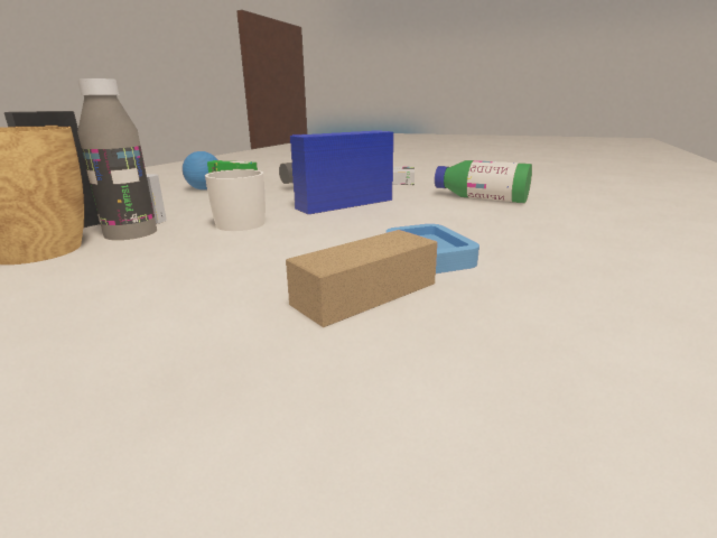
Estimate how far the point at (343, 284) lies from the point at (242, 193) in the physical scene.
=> 0.219 meters
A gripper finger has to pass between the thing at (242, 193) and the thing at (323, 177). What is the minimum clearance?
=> 0.049 meters
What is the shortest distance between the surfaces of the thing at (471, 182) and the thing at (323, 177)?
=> 0.061 meters
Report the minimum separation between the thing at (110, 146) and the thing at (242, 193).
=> 0.055 meters
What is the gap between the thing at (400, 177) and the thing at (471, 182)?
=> 0.066 meters
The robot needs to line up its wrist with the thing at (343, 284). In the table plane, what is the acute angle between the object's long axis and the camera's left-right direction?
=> 39 degrees
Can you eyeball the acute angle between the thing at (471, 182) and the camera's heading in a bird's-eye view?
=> 60 degrees
